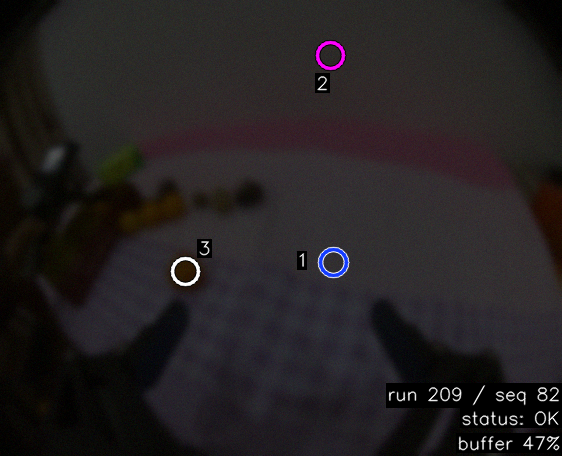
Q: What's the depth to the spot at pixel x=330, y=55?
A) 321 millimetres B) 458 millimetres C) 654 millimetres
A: A)
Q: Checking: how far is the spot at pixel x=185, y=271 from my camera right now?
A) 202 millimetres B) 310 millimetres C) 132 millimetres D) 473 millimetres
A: A)
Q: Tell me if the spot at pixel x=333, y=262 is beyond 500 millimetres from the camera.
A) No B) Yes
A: A)
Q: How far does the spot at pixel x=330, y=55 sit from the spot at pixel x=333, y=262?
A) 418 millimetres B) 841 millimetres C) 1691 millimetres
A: A)
